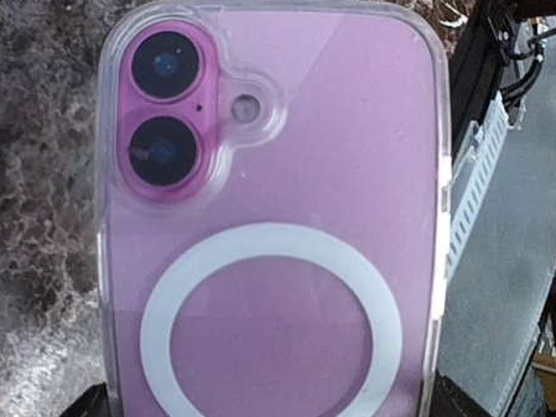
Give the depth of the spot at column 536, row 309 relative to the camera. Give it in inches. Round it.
23 inches

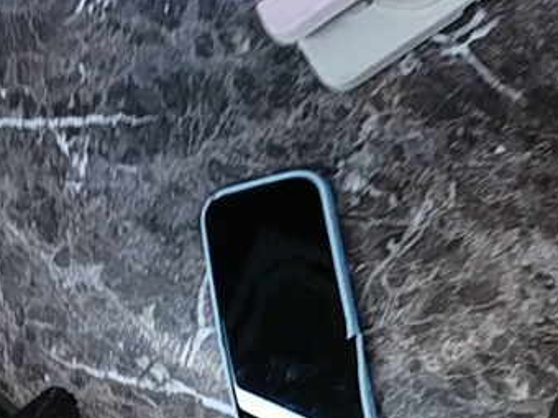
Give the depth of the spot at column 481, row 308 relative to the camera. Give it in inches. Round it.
10 inches

